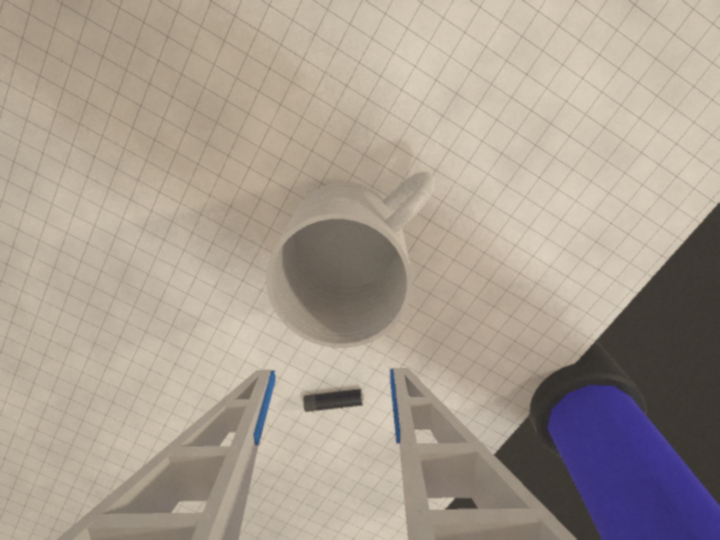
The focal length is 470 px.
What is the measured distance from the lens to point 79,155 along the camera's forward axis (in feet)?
1.108

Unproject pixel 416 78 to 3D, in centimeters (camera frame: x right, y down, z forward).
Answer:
(3.8, -12.8, 31.4)

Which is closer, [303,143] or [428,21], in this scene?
[428,21]

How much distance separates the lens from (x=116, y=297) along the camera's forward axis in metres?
0.379

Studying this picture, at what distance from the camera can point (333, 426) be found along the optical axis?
16.61 inches

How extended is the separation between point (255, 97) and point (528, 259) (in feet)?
0.756

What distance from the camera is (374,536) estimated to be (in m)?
0.471

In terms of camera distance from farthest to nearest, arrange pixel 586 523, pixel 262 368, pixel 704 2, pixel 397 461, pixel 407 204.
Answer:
pixel 586 523 > pixel 397 461 > pixel 262 368 > pixel 704 2 > pixel 407 204

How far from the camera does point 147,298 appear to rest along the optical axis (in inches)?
14.91

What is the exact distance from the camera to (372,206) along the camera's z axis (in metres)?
0.293

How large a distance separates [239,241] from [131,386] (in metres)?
0.171

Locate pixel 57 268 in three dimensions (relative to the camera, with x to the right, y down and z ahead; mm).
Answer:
(-237, -1, 370)

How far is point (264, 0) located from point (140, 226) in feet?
0.601

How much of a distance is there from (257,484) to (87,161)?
1.044 feet

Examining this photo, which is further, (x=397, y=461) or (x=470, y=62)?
(x=397, y=461)

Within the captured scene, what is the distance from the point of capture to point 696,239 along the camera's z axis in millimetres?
1068

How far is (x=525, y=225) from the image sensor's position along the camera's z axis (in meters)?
0.350

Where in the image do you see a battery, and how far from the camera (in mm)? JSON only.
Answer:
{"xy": [333, 401], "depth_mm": 396}
